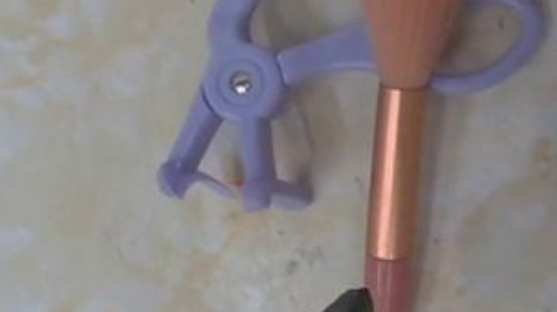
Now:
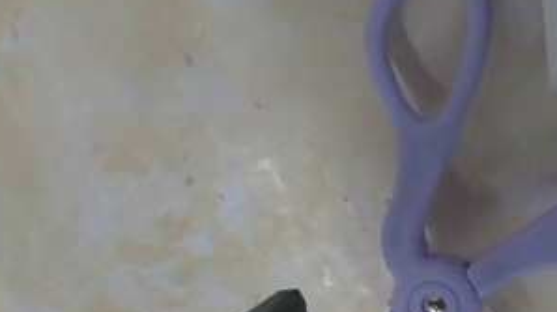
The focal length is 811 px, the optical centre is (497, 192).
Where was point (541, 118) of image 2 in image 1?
out of view
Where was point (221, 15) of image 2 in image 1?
out of view
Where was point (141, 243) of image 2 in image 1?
[10, 18]
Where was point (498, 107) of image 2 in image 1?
out of view
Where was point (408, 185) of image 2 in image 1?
out of view
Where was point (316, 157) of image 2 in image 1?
out of view
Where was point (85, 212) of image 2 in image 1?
out of view
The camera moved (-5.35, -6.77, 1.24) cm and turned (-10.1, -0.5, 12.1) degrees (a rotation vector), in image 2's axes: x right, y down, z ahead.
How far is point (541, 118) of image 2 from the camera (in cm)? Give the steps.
In image 1: out of view, so can't triangulate
Depth ≈ 16.8 cm
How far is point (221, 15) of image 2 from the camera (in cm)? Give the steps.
In image 1: out of view, so can't triangulate
Depth ≈ 17.1 cm
